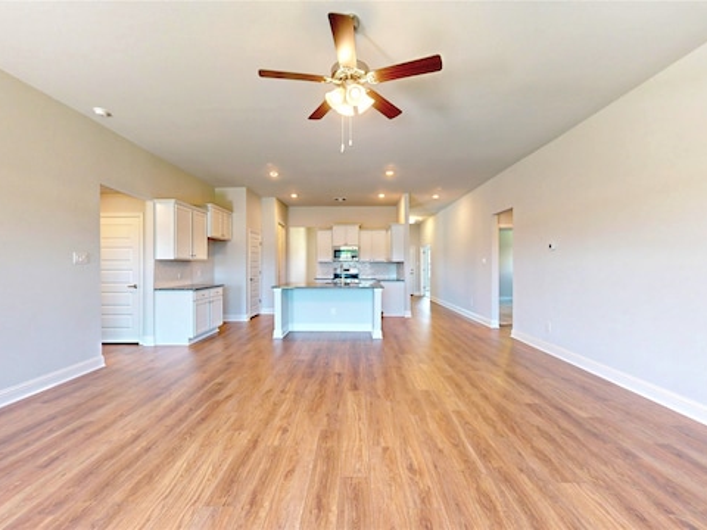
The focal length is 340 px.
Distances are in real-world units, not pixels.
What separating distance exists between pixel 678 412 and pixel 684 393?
16 centimetres

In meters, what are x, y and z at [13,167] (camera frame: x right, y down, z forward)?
(-2.99, -0.86, 2.95)

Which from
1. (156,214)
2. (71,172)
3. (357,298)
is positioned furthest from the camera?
(357,298)

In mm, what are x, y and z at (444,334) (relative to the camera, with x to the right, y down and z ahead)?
(1532, 1184, 5792)

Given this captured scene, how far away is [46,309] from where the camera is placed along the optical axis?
10.7 ft

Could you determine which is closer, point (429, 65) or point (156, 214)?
point (429, 65)

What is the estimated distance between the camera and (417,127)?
3959 millimetres

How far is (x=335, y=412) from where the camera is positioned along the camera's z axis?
274 cm

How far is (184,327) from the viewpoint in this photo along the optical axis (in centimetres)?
505

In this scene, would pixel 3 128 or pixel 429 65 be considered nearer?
pixel 429 65

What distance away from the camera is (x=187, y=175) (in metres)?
5.94

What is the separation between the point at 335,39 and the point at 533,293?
433 cm

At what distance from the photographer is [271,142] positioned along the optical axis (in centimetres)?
443

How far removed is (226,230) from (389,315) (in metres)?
4.04

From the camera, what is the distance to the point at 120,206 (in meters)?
5.08

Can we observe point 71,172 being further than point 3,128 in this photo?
Yes

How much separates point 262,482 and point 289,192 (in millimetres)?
6446

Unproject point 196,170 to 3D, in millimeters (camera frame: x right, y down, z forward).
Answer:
(-2677, -1622, 5756)

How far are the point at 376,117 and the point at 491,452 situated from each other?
10.7ft

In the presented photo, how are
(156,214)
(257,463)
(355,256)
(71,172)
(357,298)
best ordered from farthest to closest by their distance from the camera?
(355,256) > (357,298) > (156,214) > (71,172) > (257,463)

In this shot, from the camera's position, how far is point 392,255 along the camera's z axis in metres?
8.37

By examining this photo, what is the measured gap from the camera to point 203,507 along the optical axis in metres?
1.67

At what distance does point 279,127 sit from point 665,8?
3.34m
